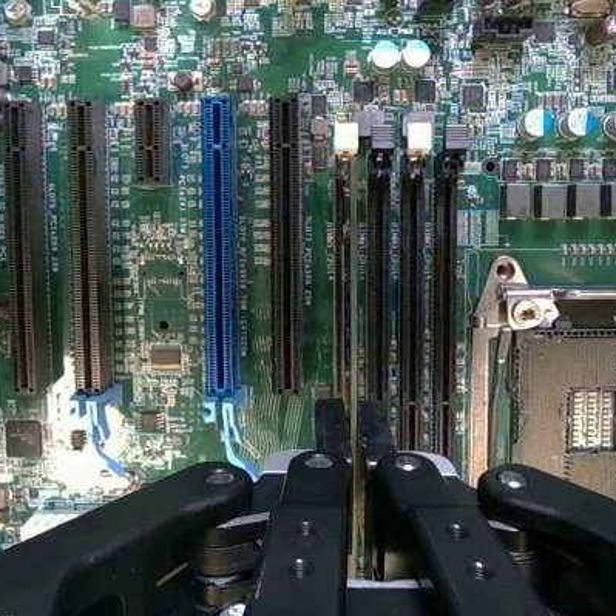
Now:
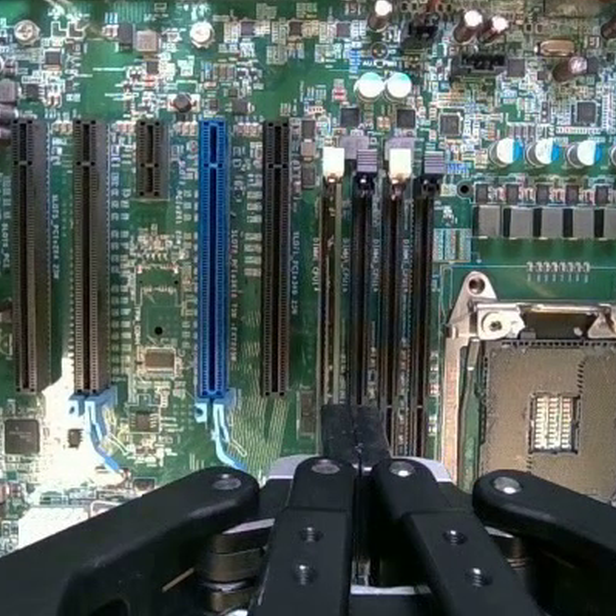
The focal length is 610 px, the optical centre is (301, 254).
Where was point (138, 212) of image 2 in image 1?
[139, 199]
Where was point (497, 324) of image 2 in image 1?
[530, 313]
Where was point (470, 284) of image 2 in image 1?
[498, 270]
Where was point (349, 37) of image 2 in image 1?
[361, 5]
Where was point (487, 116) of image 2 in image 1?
[513, 86]
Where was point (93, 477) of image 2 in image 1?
[98, 482]
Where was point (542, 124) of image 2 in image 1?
[575, 93]
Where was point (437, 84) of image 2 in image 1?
[458, 52]
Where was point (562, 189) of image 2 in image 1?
[599, 163]
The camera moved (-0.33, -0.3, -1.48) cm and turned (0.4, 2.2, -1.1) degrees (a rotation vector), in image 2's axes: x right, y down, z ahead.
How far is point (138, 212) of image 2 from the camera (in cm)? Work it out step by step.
In image 1: (139, 199)
Lens distortion: small
Without the rotation = (139, 199) rotated by (-0.4, -2.2, 1.1) degrees = (115, 199)
Parallax in x = 115 − 138 = -23 px
Pixels from centre = 115 − 301 = -186 px
Depth = (focal length × move right − pixels from centre × move ahead) / parallax = (610 × (-0.33) − (-186) × (-1.48)) / (-23) = (-201.3 − 275.28) / (-23) = -476.58 / (-23) = 20.7 cm
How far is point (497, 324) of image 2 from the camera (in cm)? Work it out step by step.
In image 1: (530, 313)
Lens distortion: small
Without the rotation = (530, 313) rotated by (-0.4, -2.2, 1.1) degrees = (503, 321)
Parallax in x = 503 − 497 = 6 px, too small to triangulate
Estimated depth ≈ 20.6 cm
